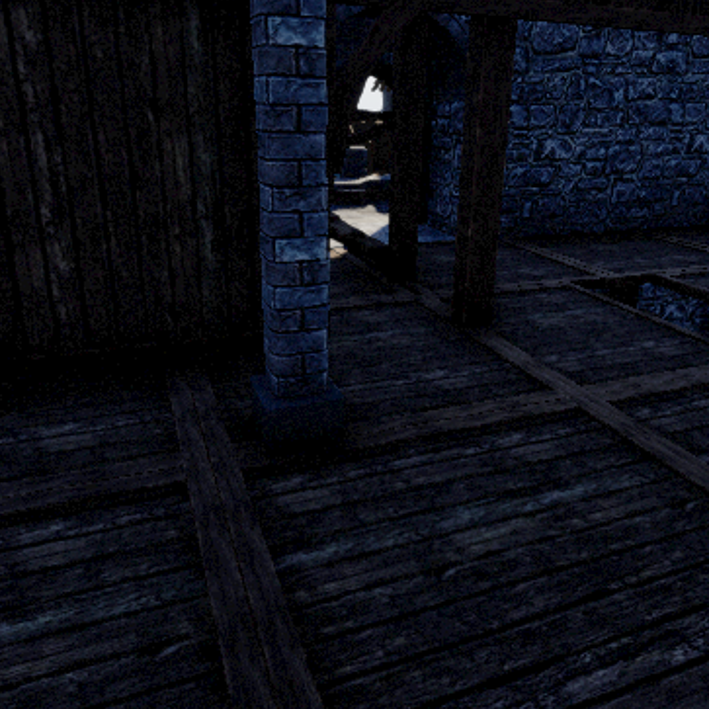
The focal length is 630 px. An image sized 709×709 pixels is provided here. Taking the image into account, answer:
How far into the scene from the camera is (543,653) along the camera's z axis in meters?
2.76

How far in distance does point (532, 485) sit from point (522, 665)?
1409mm

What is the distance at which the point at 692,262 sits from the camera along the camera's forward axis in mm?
9675

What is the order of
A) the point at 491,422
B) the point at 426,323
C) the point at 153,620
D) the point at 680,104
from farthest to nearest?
the point at 680,104
the point at 426,323
the point at 491,422
the point at 153,620

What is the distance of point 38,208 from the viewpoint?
4.74 meters

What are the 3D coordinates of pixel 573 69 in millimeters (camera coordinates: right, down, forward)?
(3798, -4961, 10452)

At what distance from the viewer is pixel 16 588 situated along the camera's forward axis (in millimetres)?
3137

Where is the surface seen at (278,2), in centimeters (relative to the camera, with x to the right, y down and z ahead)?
(-41, -190, 330)

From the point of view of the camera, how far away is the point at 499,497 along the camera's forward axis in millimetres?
3828

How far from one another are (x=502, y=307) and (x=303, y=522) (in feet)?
15.0

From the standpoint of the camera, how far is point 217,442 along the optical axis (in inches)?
172

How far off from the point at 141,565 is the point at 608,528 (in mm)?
2537

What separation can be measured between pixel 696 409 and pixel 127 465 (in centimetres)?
428

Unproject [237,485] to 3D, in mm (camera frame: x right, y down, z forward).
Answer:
(-708, 787, 3884)

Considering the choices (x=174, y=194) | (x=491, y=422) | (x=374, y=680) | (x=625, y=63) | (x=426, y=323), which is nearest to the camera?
(x=374, y=680)

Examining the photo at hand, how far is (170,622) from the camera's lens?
294 cm

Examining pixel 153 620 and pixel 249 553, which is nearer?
pixel 153 620

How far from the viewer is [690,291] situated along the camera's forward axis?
829 centimetres

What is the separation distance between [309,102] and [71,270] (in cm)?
255

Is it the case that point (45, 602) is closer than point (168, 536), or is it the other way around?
point (45, 602)

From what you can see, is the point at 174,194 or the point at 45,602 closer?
the point at 45,602

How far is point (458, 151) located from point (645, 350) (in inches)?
229

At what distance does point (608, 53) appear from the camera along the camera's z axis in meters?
10.6
